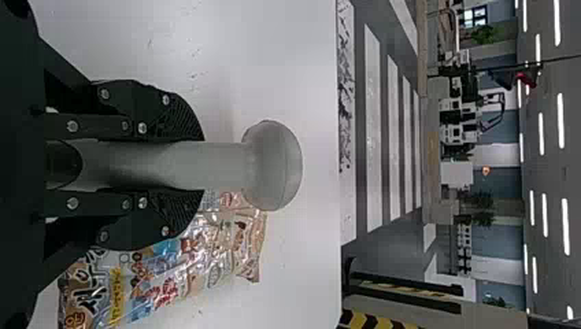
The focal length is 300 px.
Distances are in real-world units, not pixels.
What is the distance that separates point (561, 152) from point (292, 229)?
881.6cm

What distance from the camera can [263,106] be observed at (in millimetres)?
430

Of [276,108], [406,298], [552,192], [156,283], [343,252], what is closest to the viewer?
[156,283]

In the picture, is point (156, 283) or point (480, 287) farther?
point (480, 287)

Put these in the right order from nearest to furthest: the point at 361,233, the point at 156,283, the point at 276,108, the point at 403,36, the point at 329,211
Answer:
the point at 156,283, the point at 276,108, the point at 329,211, the point at 361,233, the point at 403,36

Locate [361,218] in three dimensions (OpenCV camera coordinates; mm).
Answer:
(652, 549, 2949)

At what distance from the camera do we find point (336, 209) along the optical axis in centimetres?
62.8

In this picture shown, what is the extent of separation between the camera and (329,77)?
619mm

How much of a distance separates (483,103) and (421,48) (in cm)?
475.9

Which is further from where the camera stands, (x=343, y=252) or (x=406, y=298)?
(x=343, y=252)

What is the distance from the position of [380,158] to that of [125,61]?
11.496 feet

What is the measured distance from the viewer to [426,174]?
6.31 metres

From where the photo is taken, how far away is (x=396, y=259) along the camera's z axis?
4.14 m

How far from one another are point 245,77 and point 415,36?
648.7cm

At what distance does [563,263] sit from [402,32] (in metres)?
6.62

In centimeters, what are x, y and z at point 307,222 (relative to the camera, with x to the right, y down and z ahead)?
(2.2, 10.5, 52.5)

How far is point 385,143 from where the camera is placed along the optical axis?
12.410 feet

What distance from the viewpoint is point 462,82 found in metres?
8.55

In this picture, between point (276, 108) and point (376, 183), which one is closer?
point (276, 108)

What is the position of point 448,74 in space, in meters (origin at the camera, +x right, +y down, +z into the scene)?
(3.640, -2.101, 7.014)

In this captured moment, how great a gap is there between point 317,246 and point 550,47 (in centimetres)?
970.1

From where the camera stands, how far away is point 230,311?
361mm

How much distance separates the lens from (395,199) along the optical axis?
13.525 feet
